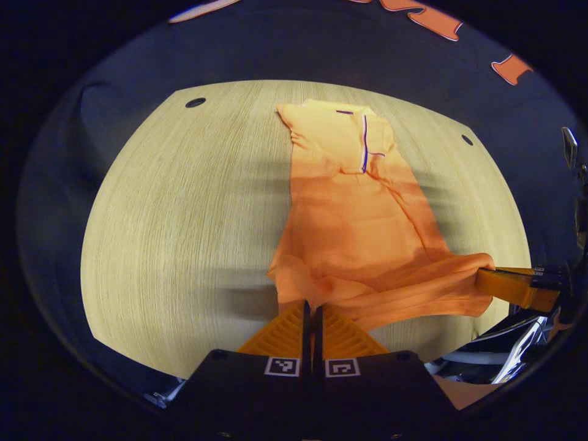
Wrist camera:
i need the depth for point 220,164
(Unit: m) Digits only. 0.30
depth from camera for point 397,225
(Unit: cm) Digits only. 26
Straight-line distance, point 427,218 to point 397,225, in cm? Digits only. 6
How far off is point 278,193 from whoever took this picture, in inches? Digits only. 11
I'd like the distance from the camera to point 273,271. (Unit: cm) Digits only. 23
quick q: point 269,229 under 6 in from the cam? nope
